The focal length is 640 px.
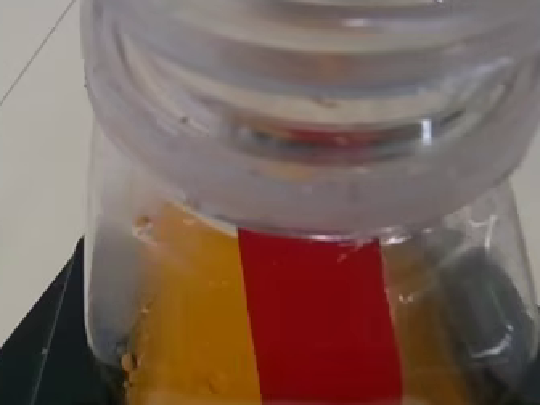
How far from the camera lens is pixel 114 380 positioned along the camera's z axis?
0.06 metres

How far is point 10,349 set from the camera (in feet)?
0.22

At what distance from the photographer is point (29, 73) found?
251 millimetres

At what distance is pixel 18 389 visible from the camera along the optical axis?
61 mm

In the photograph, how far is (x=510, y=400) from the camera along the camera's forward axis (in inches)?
2.73

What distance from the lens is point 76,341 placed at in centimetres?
6.6
